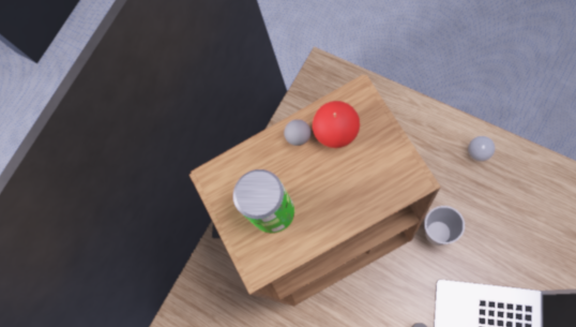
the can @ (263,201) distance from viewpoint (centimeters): 69
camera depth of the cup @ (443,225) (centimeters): 126
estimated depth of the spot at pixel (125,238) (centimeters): 134
